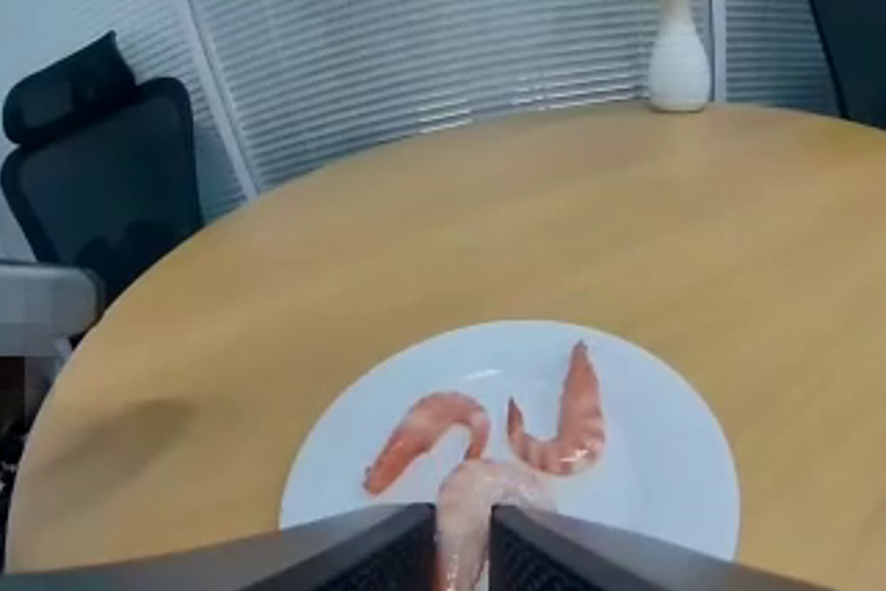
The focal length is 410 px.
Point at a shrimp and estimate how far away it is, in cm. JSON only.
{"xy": [423, 423], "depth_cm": 16.0}
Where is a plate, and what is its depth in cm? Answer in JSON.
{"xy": [663, 479], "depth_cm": 11.8}
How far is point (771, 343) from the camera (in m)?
0.16
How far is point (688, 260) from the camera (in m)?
0.23
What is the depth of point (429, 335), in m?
0.22
